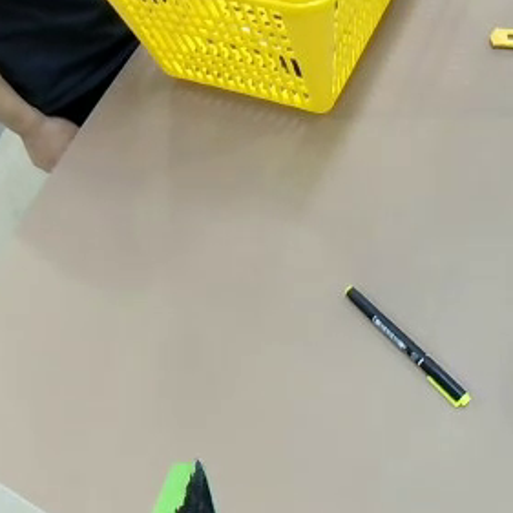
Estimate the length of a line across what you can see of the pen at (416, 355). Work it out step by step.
Physical size ≈ 13.4 cm
Edges: (348, 287), (465, 404)
Apparent size = √((465 − 348)² + (404 − 287)²) = 165 px
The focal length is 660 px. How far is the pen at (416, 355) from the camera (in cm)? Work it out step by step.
Distance from the camera = focal length × physical size ÷ apparent size = 660 × 13.4 ÷ 165 = 53.6 cm
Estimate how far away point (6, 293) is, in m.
0.569
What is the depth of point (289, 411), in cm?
50.5
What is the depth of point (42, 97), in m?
0.817
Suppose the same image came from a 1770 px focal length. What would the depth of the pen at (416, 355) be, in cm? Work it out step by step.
Distance from the camera = focal length × physical size ÷ apparent size = 1770 × 13.4 ÷ 165 = 143.7 cm
